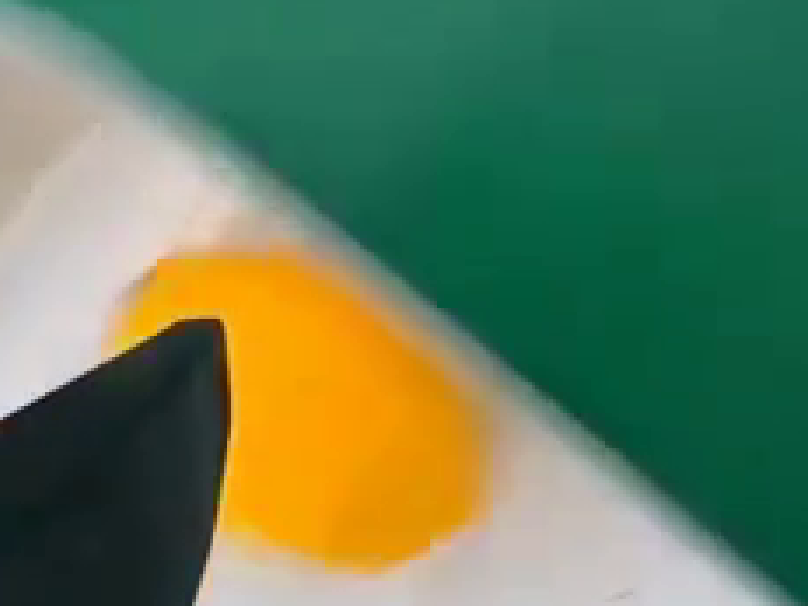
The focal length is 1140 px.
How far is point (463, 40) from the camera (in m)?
0.228
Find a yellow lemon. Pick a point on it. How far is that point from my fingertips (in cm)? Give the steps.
Where the fingertips would meet: at (551, 392), depth ≈ 11.0 cm
Yellow lemon: at (309, 404), depth ≈ 17.8 cm
Forward = object depth − fingertip depth = 17.8 − 11.0 = 6.8 cm
Right of the fingertips ≈ -3.2 cm
Down from the fingertips ≈ 1.4 cm
Total distance = √(forward² + right² + down²) = √(6.8² + (-3.2)² + 1.4²) = 7.6 cm
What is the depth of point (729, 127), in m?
0.227
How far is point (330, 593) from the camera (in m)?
0.229
